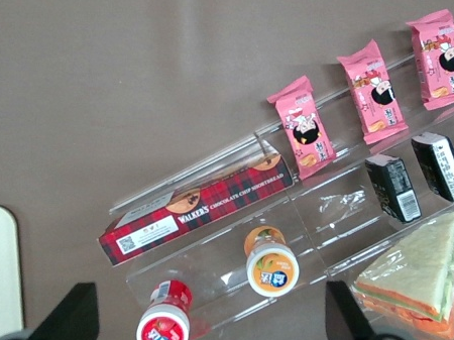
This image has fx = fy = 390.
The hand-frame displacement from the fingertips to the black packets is 233 mm right, 3 mm up and 282 mm forward.
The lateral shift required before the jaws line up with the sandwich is 179 mm right.
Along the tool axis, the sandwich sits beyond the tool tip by 194 mm.
